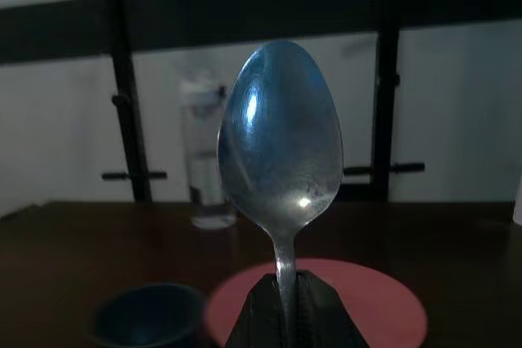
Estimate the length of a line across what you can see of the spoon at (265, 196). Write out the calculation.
Actual size ~ 3.4 cm
Opposite edges: (228, 196), (334, 196)
Size in the image = 334 - 228 = 106 px
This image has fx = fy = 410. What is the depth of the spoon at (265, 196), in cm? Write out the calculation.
Distance from the camera = focal length * actual size / size in the image = 410 * 3.4 / 106 = 13.2 cm
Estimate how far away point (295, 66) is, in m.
0.130
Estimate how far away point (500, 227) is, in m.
0.603
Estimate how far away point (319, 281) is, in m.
0.097
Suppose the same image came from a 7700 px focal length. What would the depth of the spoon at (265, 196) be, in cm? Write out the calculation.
Distance from the camera = focal length * actual size / size in the image = 7700 * 3.4 / 106 = 247.0 cm
